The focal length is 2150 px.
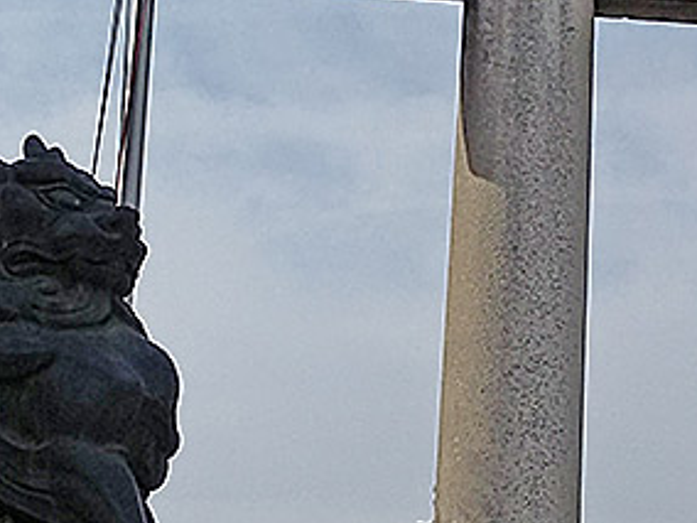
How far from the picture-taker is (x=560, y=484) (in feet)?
20.2

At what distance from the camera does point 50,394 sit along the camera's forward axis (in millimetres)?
3417

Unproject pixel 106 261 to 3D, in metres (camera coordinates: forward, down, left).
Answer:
(3.54, 0.00, 0.39)

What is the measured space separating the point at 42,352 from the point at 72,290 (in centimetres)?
14

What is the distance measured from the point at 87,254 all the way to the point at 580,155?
310cm

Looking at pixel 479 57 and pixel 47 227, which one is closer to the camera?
pixel 47 227

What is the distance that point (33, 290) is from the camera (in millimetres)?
3504

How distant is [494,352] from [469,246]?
34cm

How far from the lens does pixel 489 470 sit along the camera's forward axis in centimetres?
611

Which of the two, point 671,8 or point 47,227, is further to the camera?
point 671,8

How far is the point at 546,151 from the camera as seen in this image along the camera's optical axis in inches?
249

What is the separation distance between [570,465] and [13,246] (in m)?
2.96

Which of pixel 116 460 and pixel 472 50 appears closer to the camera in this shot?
pixel 116 460

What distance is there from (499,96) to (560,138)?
0.22 meters

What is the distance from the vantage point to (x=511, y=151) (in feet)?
20.8

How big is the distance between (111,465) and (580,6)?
3482mm

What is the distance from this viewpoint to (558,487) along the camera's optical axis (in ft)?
20.2

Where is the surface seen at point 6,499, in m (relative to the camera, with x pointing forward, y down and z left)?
(3.41, 0.37, 0.53)

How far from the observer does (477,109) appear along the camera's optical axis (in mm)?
6393

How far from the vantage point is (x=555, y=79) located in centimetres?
640

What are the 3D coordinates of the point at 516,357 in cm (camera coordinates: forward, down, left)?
(618, 28, -48)
